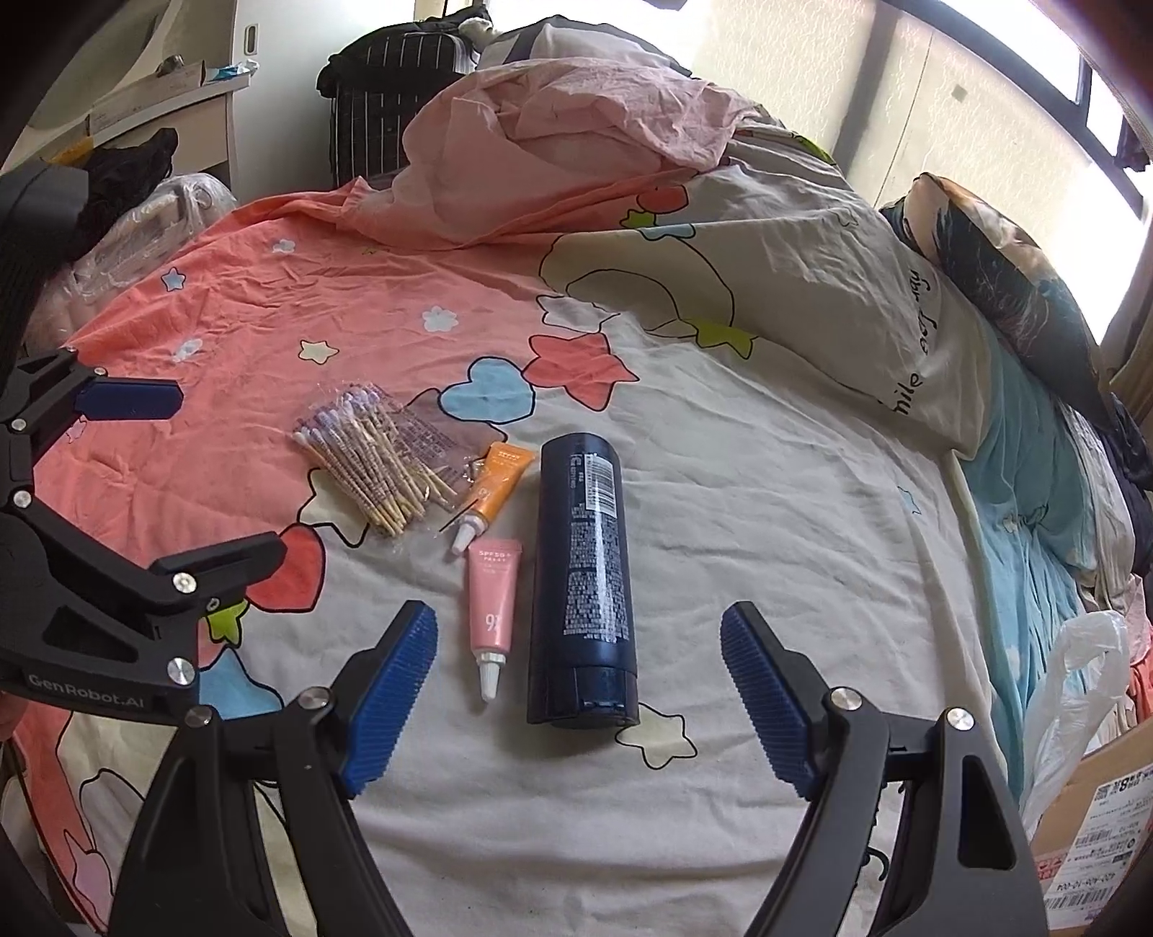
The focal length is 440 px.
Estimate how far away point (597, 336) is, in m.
0.319
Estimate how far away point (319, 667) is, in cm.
15.1
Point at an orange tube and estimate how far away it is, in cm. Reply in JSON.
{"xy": [490, 491], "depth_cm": 21.2}
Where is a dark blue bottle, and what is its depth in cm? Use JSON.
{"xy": [585, 577], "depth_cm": 16.9}
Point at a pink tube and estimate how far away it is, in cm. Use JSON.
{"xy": [491, 606], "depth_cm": 17.5}
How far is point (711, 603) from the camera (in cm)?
20.1
